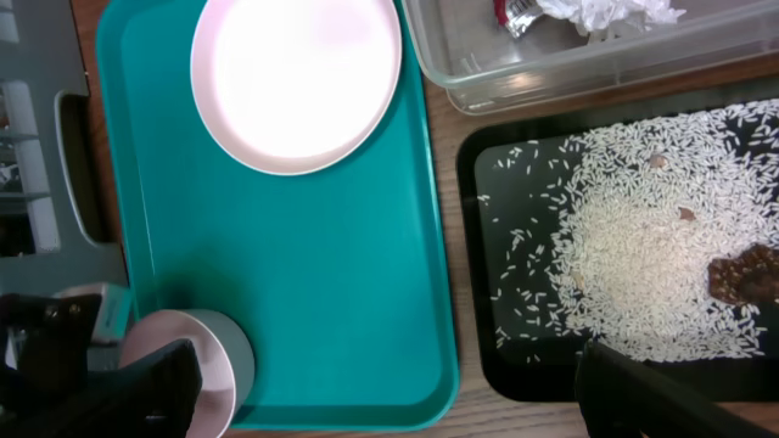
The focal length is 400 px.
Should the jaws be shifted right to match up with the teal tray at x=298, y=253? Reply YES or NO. NO
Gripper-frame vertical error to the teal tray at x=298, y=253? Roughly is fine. down: 10 cm
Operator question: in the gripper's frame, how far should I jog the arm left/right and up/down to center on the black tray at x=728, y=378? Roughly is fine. right: 23 cm, down: 14 cm
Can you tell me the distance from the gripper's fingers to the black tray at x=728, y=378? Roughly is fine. 29 cm
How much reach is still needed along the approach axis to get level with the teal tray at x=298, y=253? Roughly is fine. 23 cm
